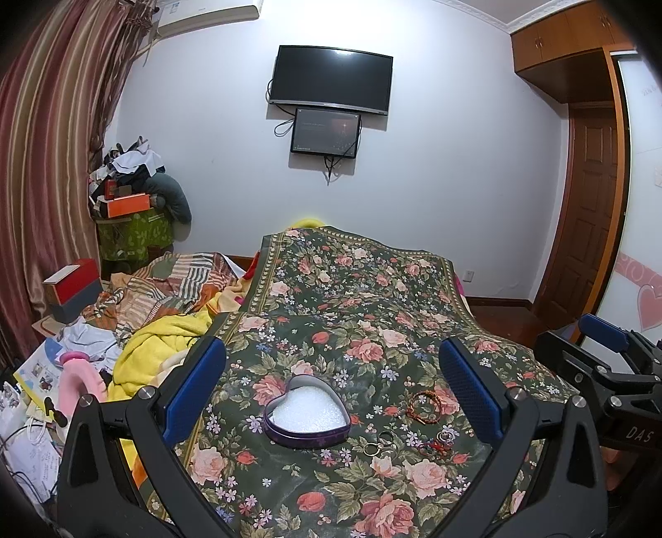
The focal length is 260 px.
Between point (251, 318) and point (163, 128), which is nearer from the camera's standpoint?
point (251, 318)

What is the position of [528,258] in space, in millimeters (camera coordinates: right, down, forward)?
(1785, -72, 1809)

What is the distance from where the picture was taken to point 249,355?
1.207 ft

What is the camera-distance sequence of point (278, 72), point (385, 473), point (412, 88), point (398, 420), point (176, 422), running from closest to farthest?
point (176, 422)
point (385, 473)
point (398, 420)
point (278, 72)
point (412, 88)

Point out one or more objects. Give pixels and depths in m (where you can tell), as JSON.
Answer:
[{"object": "floral cloth", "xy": [352, 298]}, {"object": "purple heart-shaped tin", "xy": [307, 416], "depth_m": 0.266}, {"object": "TV", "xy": [331, 78], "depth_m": 1.257}, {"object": "yellow blanket", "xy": [161, 343], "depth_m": 0.407}, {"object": "orange beaded bracelet", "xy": [423, 407]}, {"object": "wooden door", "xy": [587, 215]}]

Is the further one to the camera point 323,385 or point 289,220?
point 289,220

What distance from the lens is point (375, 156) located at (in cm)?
151.2

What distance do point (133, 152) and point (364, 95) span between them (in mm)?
1519

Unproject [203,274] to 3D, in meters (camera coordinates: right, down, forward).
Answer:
(-0.557, 0.032, 1.002)

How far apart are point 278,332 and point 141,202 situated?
4.373ft

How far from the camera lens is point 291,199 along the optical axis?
160.0 centimetres

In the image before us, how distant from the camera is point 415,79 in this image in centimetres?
130.4

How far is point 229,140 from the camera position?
4.699ft

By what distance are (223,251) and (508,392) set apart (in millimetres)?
1859

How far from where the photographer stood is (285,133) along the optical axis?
4.729ft

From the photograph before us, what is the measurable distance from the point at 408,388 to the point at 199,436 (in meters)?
0.310

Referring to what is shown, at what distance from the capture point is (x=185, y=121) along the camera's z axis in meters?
1.343

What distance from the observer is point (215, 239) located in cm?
167.4
